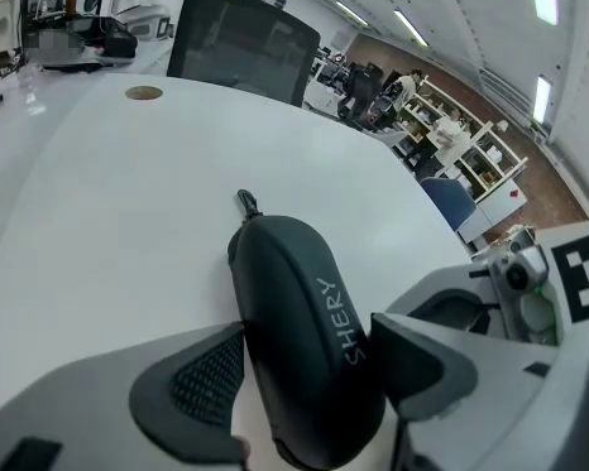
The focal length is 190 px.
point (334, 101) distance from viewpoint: 2.878 m.
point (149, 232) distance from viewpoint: 0.127 m.
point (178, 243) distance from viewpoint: 0.135 m.
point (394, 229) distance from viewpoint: 0.304 m.
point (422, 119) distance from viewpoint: 3.365 m.
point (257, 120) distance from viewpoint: 0.293 m.
